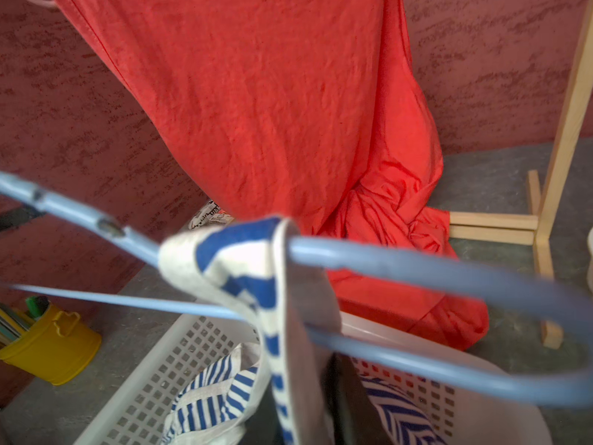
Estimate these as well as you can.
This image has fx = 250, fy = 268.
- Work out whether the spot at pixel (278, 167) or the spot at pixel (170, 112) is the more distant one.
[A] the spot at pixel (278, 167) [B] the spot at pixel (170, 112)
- [A]
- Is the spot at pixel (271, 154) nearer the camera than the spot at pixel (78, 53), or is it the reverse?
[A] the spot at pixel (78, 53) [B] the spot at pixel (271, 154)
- [B]
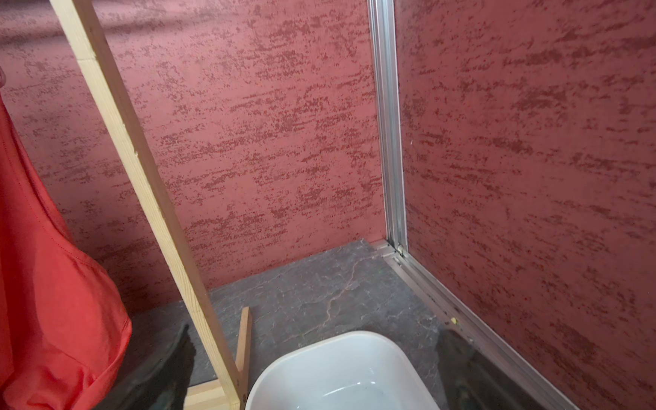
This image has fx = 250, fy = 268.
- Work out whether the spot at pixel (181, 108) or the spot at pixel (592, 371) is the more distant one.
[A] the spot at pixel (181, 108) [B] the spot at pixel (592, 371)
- [A]
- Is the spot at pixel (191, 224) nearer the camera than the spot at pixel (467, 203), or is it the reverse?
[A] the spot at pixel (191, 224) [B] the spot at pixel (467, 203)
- [B]
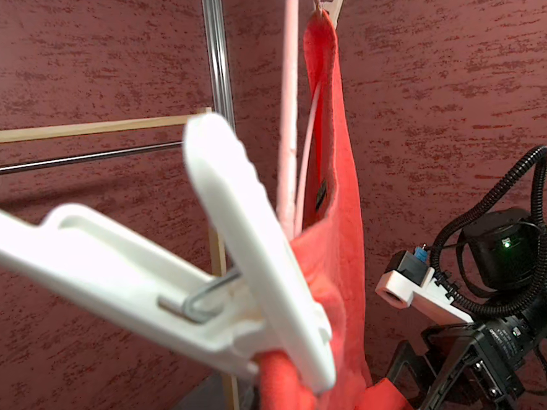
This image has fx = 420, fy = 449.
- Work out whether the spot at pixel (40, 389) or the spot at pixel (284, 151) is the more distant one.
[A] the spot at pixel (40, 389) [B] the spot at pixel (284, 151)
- [A]
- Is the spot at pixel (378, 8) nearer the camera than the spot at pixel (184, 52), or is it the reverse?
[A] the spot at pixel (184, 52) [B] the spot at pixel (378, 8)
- [B]
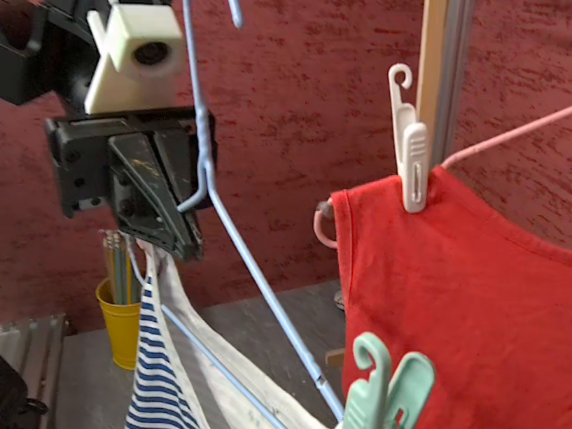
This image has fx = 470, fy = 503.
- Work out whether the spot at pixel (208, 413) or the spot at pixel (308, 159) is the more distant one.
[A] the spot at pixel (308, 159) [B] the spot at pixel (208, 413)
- [A]
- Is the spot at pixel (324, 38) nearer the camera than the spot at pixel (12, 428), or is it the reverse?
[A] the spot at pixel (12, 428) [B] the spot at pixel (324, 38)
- [A]
